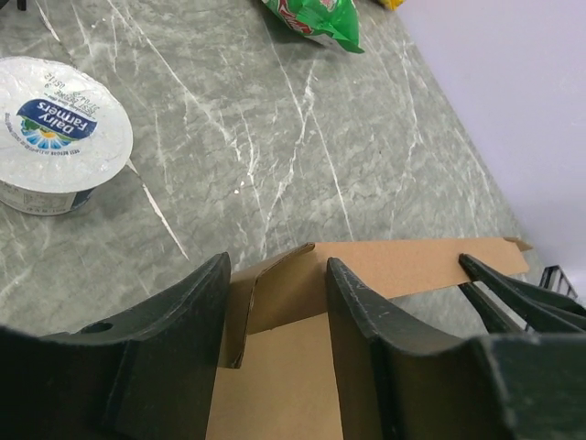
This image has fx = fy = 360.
Input: After giving the photo a quarter turn to the right, is the gripper above or below the yogurt cup?
Output: below
Input: Which direction of camera yaw, left or right, would take the yogurt cup farther from the middle of the image?
Output: right
